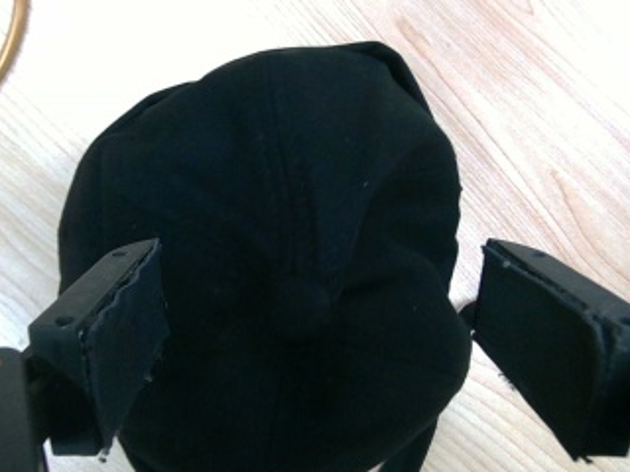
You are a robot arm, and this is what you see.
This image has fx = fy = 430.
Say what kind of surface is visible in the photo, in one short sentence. It is a pale surface with a wood-grain pattern.
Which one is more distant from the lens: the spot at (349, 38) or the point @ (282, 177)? The spot at (349, 38)
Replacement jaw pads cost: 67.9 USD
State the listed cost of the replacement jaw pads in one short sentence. The replacement jaw pads cost 67.9 USD.
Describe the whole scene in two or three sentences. A black fabric cap with a round button on top lies on a pale wood-grain surface, seen from above. Two dark, worn-edged gripper jaws reach in from the left and right sides. Part of a curved gold-coloured object shows in the top left corner.
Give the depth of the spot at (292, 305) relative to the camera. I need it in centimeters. Around 12.3cm
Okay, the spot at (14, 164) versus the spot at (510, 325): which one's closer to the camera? The spot at (510, 325)
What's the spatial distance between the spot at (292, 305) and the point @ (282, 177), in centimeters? Around 3.7cm
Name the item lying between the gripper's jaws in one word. Cap
